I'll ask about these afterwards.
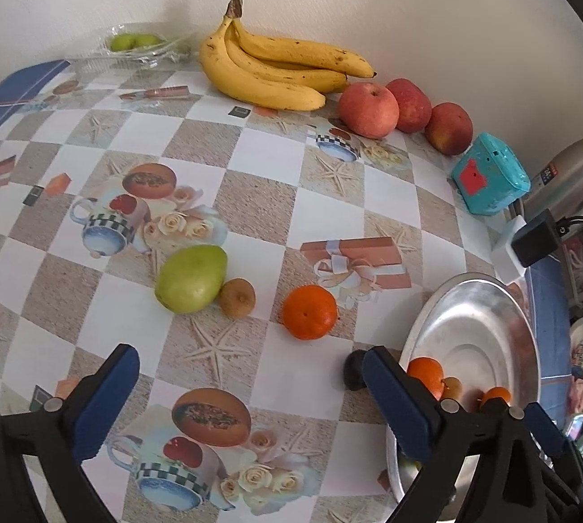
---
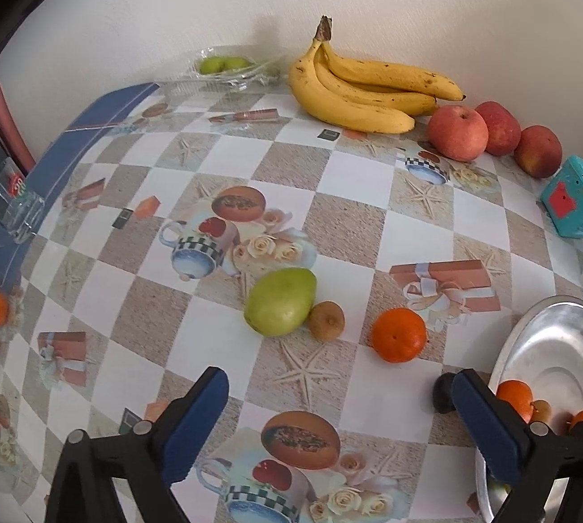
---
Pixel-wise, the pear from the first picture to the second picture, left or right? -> right
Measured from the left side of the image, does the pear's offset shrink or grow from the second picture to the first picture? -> shrink
